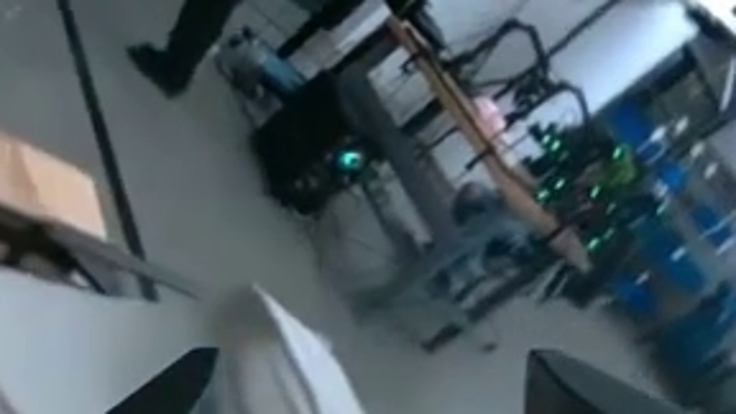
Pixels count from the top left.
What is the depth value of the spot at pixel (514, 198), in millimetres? 3358 mm.
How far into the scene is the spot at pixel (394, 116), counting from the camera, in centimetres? 380.6 cm.
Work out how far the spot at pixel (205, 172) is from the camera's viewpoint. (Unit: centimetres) 326.7 cm.
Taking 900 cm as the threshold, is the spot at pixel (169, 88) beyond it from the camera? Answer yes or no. No.
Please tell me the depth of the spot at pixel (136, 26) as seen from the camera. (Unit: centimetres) 373.8 cm.
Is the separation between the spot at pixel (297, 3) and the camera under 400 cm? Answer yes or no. No.
